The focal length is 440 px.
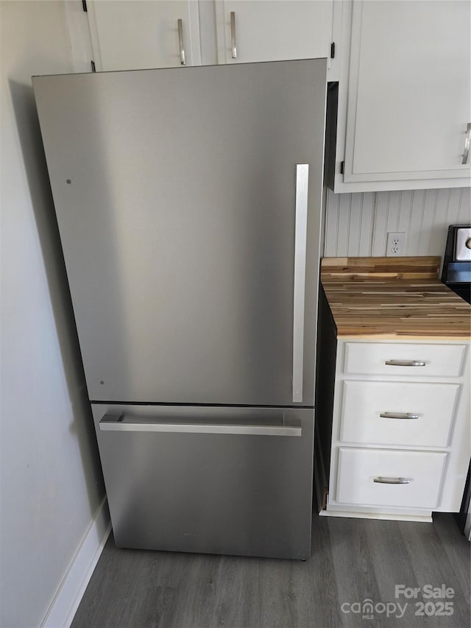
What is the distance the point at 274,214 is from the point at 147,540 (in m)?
1.34

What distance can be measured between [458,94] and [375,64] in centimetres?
31

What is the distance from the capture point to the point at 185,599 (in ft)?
5.17

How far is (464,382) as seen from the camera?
1.54m

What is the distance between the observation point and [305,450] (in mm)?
1496

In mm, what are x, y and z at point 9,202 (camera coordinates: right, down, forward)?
(-618, -306, 1203)

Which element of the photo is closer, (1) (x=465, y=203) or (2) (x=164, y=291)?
(2) (x=164, y=291)

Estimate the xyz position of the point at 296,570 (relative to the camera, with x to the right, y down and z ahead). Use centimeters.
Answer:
(23, 97, 167)

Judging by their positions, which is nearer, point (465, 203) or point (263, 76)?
point (263, 76)

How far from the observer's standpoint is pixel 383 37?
4.91 feet

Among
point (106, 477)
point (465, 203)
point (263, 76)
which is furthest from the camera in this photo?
point (465, 203)

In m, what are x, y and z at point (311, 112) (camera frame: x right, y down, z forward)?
(0.20, -0.53, 1.15)

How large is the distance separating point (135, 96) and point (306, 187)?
1.71 feet

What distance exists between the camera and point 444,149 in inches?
63.1

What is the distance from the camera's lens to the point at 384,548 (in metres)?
1.74

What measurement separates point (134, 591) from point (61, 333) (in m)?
0.98

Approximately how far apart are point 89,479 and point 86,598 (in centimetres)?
40

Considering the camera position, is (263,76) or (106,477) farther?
(106,477)

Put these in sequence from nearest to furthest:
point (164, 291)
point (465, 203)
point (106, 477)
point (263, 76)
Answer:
point (263, 76) < point (164, 291) < point (106, 477) < point (465, 203)

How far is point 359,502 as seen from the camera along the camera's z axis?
5.80ft

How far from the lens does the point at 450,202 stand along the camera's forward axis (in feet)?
6.33

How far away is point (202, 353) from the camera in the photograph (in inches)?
55.1

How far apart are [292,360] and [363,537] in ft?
3.07
